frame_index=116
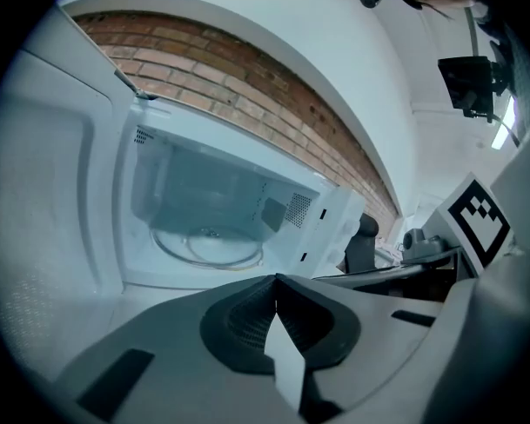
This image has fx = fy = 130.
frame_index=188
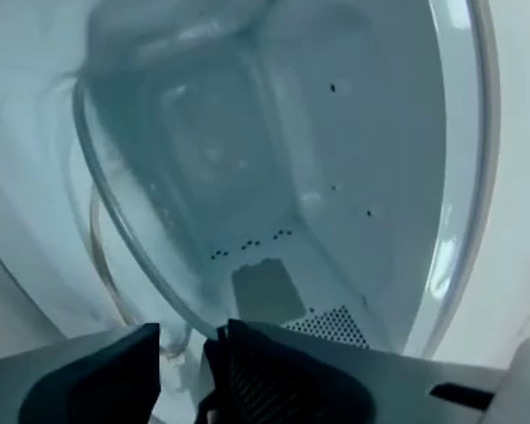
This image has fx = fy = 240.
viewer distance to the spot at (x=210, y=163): 0.323 m
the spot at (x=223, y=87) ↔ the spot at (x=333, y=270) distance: 0.267 m
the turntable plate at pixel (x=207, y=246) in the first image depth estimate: 0.275 m
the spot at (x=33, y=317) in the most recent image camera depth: 0.095 m
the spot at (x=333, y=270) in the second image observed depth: 0.298 m
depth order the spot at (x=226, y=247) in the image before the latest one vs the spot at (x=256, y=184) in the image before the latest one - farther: the spot at (x=256, y=184) in the image before the latest one
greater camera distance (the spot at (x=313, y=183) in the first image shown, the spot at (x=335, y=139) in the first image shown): the spot at (x=335, y=139) in the first image shown
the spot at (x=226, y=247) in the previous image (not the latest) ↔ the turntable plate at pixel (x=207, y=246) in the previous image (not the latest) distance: 0.043 m
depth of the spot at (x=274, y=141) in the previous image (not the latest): 0.490 m
